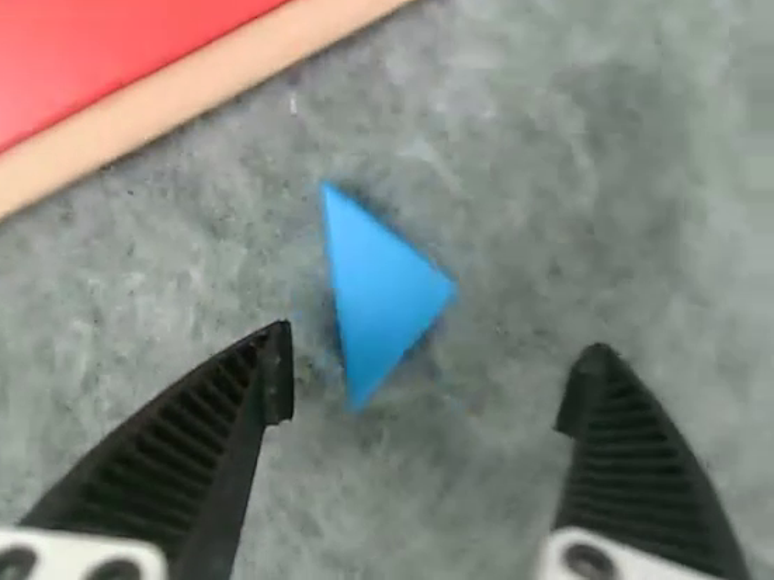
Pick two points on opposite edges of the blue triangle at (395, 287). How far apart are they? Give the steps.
Actual span ~ 2.5 cm
Edge pixels: (335, 296), (451, 280)
Apparent span = sqrt((451 - 335)**2 + (296 - 280)**2) = 117 px
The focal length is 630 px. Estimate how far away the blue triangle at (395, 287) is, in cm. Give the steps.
Depth = focal length * actual span / apparent span = 630 * 2.5 / 117 = 13.5 cm
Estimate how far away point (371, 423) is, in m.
0.144
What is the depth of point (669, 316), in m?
0.152
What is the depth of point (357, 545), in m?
0.148
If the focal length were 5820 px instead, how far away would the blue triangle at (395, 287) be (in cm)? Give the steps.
Depth = focal length * actual span / apparent span = 5820 * 2.5 / 117 = 124.4 cm
